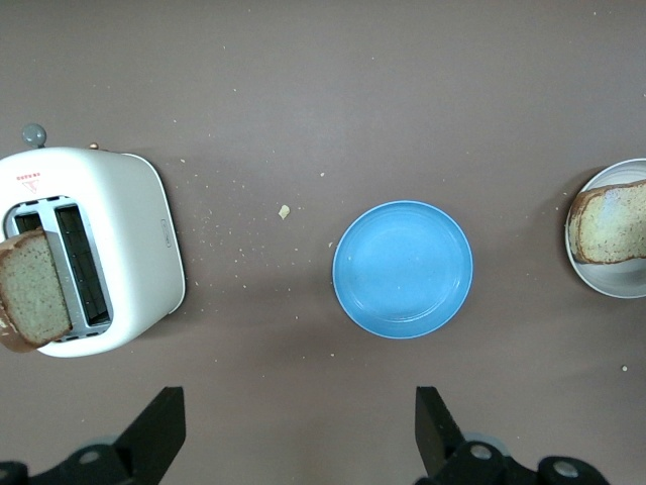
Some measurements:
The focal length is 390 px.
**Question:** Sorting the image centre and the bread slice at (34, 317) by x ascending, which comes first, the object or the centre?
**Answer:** The object.

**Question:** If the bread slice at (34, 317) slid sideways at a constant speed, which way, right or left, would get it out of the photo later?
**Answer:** Right.

